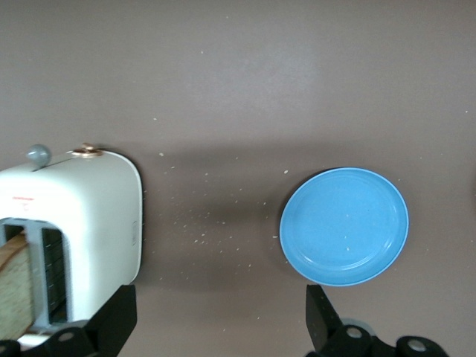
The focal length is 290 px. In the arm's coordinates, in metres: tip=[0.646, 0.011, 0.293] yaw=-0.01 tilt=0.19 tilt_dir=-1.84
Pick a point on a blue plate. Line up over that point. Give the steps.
Blue plate: at (344, 230)
Spot straight below the gripper: (242, 170)
Gap right in the picture ≈ 0.163 m
Gap up in the picture ≈ -0.099 m
Picture right, in the arm's axes = (cos(yaw), sin(yaw)) = (cos(-0.01), sin(-0.01)) = (1.000, -0.010)
Picture up, in the arm's axes = (-sin(yaw), cos(yaw)) = (0.010, 1.000)
Move = gap right × picture right + gap up × picture up = 0.163 × (1.000, -0.010) + (-0.099) × (0.010, 1.000) = (0.162, -0.101) m
Goal = tip + move = (0.646, 0.011) + (0.162, -0.101) = (0.808, -0.090) m
Length of the move = √(0.162² + (-0.101)²) = 0.191 m
Lined up already (within 0.02 m)? 0.191 ≥ 0.02, so no
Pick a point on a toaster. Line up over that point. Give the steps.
Toaster: at (73, 202)
Spot straight below the gripper: (242, 170)
Gap right in the picture ≈ -0.174 m
Gap up in the picture ≈ 0.005 m (measured parallel to the ground, though from here the point appears below the landing spot)
Picture right, in the arm's axes = (cos(yaw), sin(yaw)) = (cos(-0.01), sin(-0.01)) = (1.000, -0.010)
Picture up, in the arm's axes = (-sin(yaw), cos(yaw)) = (0.010, 1.000)
Move = gap right × picture right + gap up × picture up = -0.174 × (1.000, -0.010) + 0.005 × (0.010, 1.000) = (-0.174, 0.007) m
Goal = tip + move = (0.646, 0.011) + (-0.174, 0.007) = (0.472, 0.018) m
Length of the move = √((-0.174)² + 0.007²) = 0.174 m
Lined up already (within 0.02 m)? 0.174 ≥ 0.02, so no
